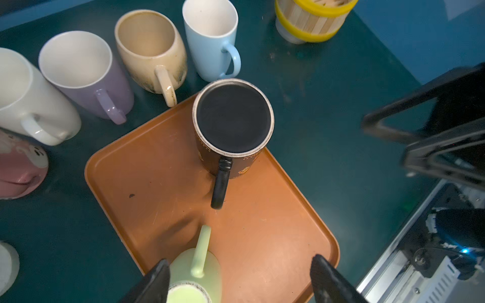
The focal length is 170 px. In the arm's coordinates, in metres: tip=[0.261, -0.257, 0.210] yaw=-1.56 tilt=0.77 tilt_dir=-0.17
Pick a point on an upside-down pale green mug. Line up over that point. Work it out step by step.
Upside-down pale green mug: pixel (195, 270)
Spot straight below the gripper: (218, 232)
Error right in the picture ~ -0.029 m
Error up in the picture ~ -0.028 m
Picture right, in the arm's axes = (cos(yaw), sin(yaw)) = (cos(-1.56), sin(-1.56)) = (0.011, -1.000)
Picture up, in the arm's axes = (-sin(yaw), cos(yaw)) = (1.000, 0.011)
Move = error right * picture right + error up * picture up = -0.029 * (0.011, -1.000) + (-0.028) * (1.000, 0.011) = (-0.028, 0.029) m
New position = tip + move = (0.261, -0.257) + (-0.028, 0.029) = (0.233, -0.228) m
Length of the move = sqrt((-0.028)**2 + 0.029**2) = 0.040 m
Already lined up (within 0.02 m)? 0.040 >= 0.02, so no
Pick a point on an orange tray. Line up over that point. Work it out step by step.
Orange tray: pixel (157, 170)
Spot straight below the gripper: (218, 232)
Error right in the picture ~ -0.106 m
Error up in the picture ~ 0.093 m
Picture right, in the arm's axes = (cos(yaw), sin(yaw)) = (cos(-1.56), sin(-1.56)) = (0.011, -1.000)
Picture up, in the arm's axes = (-sin(yaw), cos(yaw)) = (1.000, 0.011)
Move = error right * picture right + error up * picture up = -0.106 * (0.011, -1.000) + 0.093 * (1.000, 0.011) = (0.092, 0.107) m
New position = tip + move = (0.261, -0.257) + (0.092, 0.107) = (0.353, -0.150) m
Length of the move = sqrt(0.092**2 + 0.107**2) = 0.141 m
Already lined up (within 0.02 m)? 0.141 >= 0.02, so no
